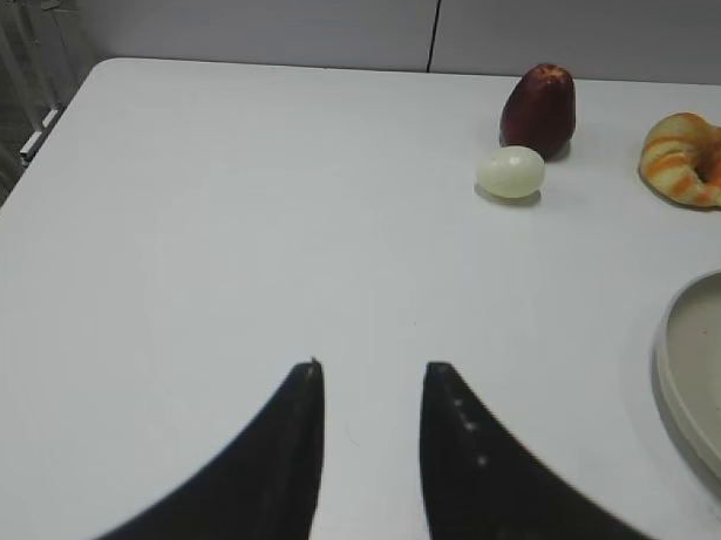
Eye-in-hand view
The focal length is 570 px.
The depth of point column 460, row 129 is 0.57 m.
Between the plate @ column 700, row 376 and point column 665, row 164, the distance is 0.21 m.
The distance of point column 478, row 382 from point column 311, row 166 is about 0.25 m.
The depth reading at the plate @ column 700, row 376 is 0.37 m.
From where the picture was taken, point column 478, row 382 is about 0.38 m away.
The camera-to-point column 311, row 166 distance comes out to 0.52 m.
